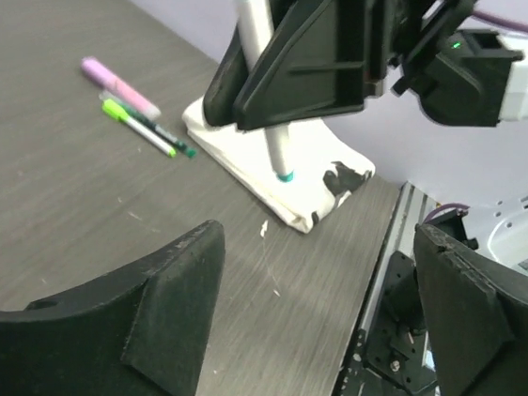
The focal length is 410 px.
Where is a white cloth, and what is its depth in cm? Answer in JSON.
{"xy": [334, 170], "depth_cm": 61.2}
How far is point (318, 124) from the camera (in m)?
0.702
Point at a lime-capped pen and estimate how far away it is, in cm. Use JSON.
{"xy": [110, 107], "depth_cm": 49.8}
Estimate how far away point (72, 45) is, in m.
0.560
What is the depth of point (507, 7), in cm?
58.0
